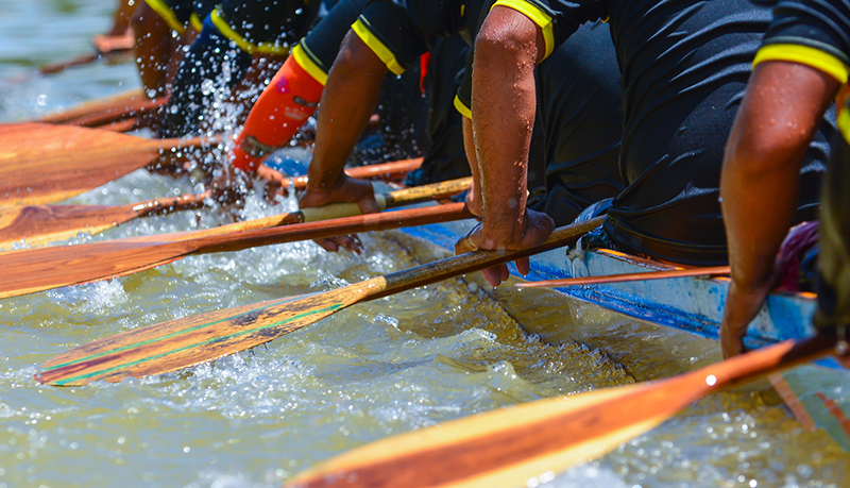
What's the distance from my viewpoint to the spot at pixel column 670, row 90?
Close to 1.48 meters.

For this image, determine the depth of the wooden paddle @ column 255, row 322.
Somewhere near 1.64 meters.

Estimate the camera's range to the spot at pixel column 267, row 323.
Roughly 1.64 meters.

Which has the lower depth value, the spot at pixel column 248, row 142 or the spot at pixel column 647, row 134?
The spot at pixel column 647, row 134, by the look of it.

How far do you reckon the wooden paddle @ column 255, row 322 is from the spot at pixel column 248, row 142?
About 0.71 meters, straight-line.

